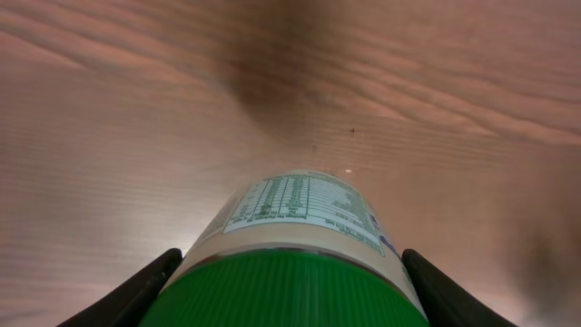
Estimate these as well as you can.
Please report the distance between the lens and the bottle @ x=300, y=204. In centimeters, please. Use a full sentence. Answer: Looking through the camera, the bottle @ x=300, y=204 is about 7.8 cm away.
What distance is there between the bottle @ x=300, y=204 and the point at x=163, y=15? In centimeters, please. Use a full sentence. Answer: The actual distance between the bottle @ x=300, y=204 and the point at x=163, y=15 is close to 20.8 cm.
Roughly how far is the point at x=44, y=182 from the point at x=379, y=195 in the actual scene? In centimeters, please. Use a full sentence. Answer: Going straight from the point at x=44, y=182 to the point at x=379, y=195 covers 26.4 cm.
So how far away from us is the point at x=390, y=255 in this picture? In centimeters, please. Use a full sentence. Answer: From where the picture was taken, the point at x=390, y=255 is about 7.7 cm away.
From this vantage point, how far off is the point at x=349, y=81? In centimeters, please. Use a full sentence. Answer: The point at x=349, y=81 is at a depth of 25.3 cm.
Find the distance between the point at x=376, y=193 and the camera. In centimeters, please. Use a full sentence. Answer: The image puts the point at x=376, y=193 at a depth of 26.8 cm.
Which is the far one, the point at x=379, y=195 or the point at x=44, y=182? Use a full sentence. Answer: When the point at x=379, y=195 and the point at x=44, y=182 are compared by camera distance, the farther is the point at x=379, y=195.
